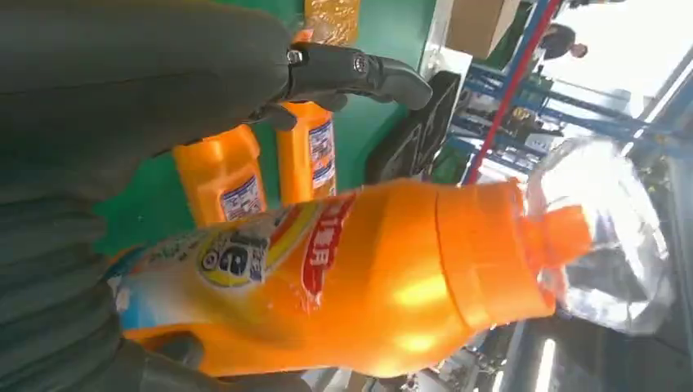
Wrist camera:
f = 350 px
Camera distance of pixel (355, 34)?
(A) 82.4 centimeters
(B) 31.9 centimeters
(C) 19.8 centimeters
(D) 51.3 centimeters
-> D
I want to know how far pixel (423, 69) is from the camera.
(A) 86.7 centimeters
(B) 62.0 centimeters
-> A
Less than 90 centimeters from the camera: is that where pixel (183, 219) is?
(A) No
(B) Yes
-> B
